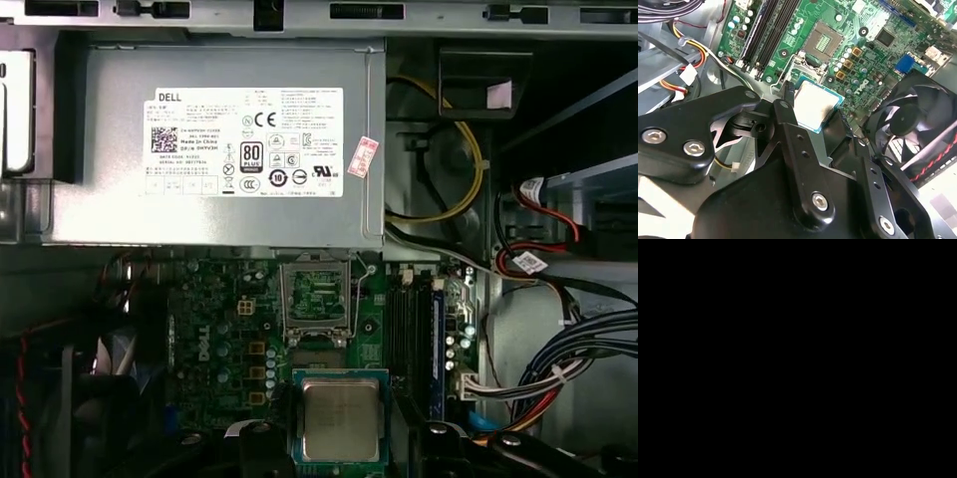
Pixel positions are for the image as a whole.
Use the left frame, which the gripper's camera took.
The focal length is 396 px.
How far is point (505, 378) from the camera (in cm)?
30.3
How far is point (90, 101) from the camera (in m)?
0.153
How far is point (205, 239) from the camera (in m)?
0.152
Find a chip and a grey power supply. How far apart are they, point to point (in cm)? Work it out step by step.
Chip: pixel (341, 419), depth: about 15.1 cm
Grey power supply: pixel (220, 139), depth: about 15.3 cm
Gap in the image plane: about 11.8 cm
Depth gap = 15.3 - 15.1 = 0.2 cm
Total distance = sqrt(gap in the image plane^2 + depth gap^2) = sqrt(11.8^2 + 0.2^2) = 11.8 cm
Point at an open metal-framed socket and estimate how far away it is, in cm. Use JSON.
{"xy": [319, 299], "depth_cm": 29.3}
